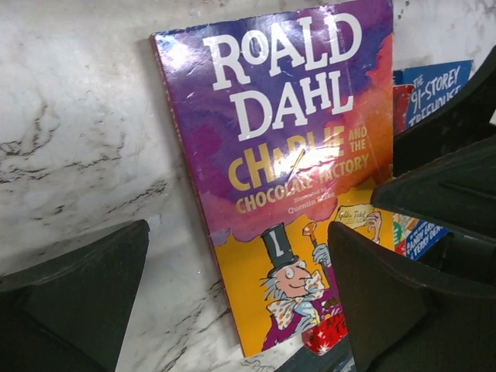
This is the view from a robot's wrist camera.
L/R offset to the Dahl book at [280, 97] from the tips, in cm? 2.2 centimetres to the right
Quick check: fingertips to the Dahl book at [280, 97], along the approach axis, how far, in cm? 5.8 centimetres
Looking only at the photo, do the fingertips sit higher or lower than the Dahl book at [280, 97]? lower
